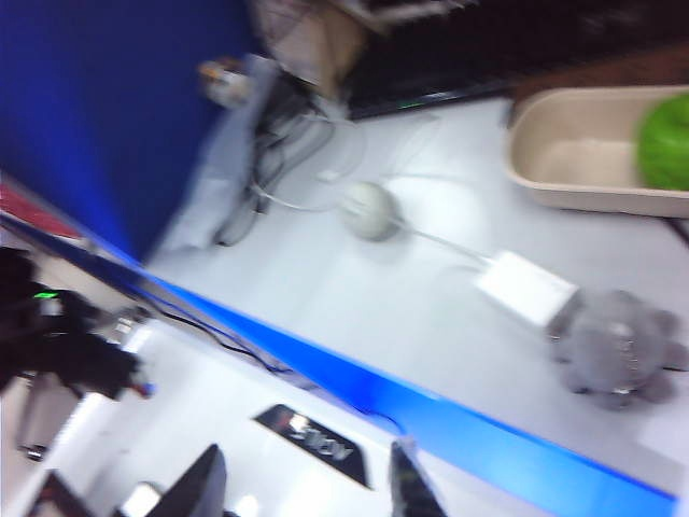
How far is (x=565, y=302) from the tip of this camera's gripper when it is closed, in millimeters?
318

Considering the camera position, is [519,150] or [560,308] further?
[519,150]

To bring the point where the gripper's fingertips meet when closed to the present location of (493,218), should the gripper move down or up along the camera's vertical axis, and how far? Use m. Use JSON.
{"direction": "up", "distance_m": 0.075}

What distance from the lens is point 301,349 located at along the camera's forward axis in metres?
0.51

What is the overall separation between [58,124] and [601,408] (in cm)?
66.6

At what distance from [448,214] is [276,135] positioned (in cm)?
35.3

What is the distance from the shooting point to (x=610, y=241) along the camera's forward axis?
404mm

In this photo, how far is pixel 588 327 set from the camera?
326mm

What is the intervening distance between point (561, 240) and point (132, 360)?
0.50 m

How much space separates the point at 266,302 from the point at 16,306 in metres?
0.25

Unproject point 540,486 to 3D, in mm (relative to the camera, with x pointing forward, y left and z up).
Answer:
(337, -130, -157)

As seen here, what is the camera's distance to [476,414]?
38.4cm

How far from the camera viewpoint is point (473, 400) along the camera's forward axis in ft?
1.28

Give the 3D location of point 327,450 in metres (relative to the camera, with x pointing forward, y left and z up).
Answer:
(0.426, 0.020, -0.168)

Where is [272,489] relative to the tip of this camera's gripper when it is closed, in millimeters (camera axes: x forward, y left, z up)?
(337, 59, -167)

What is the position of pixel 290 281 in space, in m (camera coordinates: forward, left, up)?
(0.568, 0.070, -0.029)

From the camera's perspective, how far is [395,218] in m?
0.52

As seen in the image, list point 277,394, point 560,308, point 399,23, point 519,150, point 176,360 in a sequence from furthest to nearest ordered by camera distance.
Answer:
point 399,23
point 176,360
point 277,394
point 519,150
point 560,308

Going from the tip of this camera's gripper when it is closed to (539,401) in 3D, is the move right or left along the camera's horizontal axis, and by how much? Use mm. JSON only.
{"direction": "right", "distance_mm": 149}

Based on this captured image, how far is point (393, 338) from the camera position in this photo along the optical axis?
0.46m

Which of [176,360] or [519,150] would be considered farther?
[176,360]

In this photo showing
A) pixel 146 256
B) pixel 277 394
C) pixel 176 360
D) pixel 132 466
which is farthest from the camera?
pixel 146 256

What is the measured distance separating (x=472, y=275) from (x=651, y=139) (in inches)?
6.90

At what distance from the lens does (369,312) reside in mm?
486

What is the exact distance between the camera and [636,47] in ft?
1.48

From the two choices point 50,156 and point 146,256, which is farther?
point 146,256

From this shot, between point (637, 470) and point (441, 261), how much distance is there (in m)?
0.23
